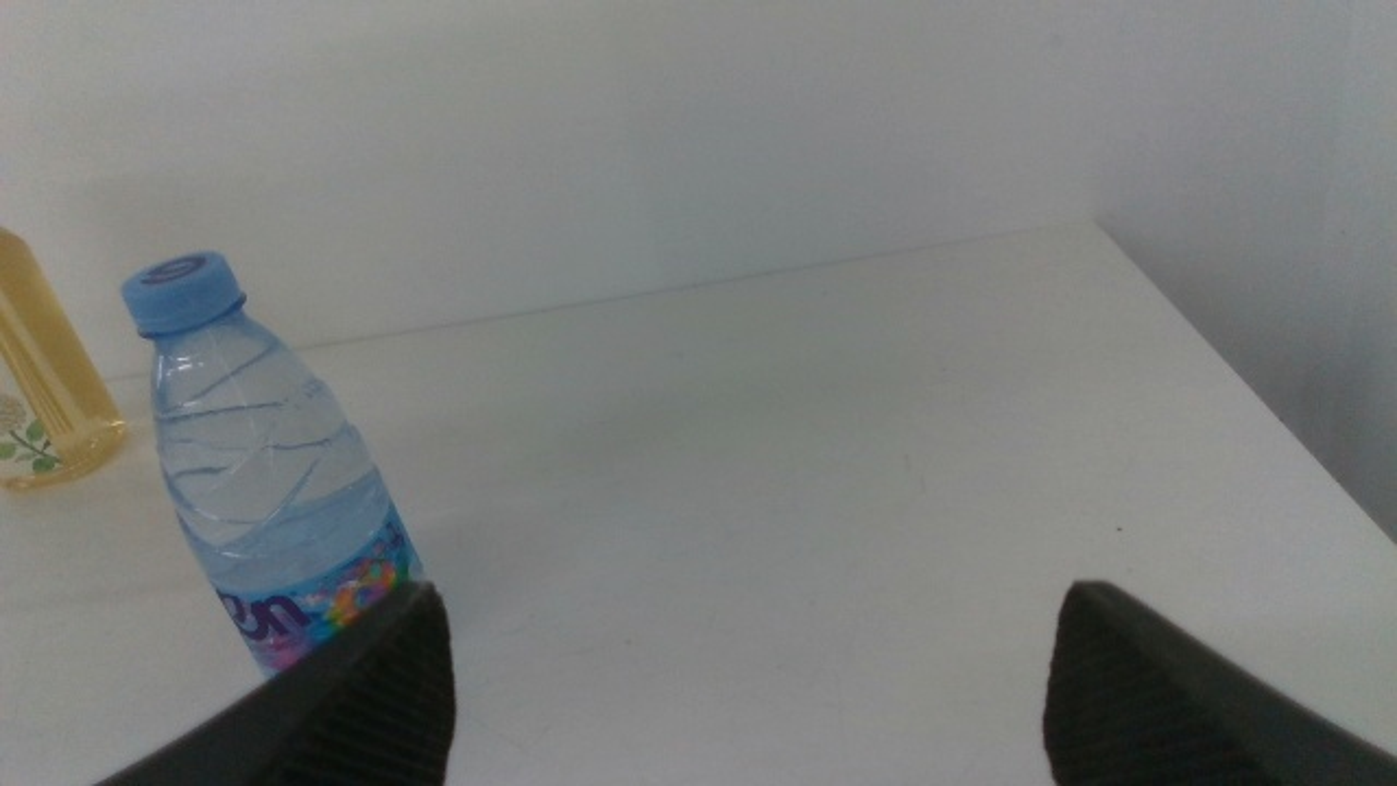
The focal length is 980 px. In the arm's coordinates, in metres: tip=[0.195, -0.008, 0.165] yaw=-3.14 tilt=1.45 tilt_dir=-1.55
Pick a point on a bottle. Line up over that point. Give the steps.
Bottle: pixel (273, 481)
Going straight down, the gripper lands: below the picture
Offset right in the picture ≈ -0.157 m
Offset up in the picture ≈ 0.180 m
Picture right, in the arm's axes = (cos(yaw), sin(yaw)) = (cos(-3.14), sin(-3.14)) = (-1.000, -0.002)
Picture up, in the arm's axes = (-sin(yaw), cos(yaw)) = (0.002, -1.000)
Move = offset right × picture right + offset up × picture up = -0.157 × (-1.000, -0.002) + 0.180 × (0.002, -1.000) = (0.157, -0.180) m
Target = tip + move = (0.195, -0.008) + (0.157, -0.180) = (0.352, -0.188) m
Distance to move = √(0.157² + (-0.180)²) = 0.239 m
Lined up before the move (within 0.02 m)? 0.239 ≥ 0.02, so no
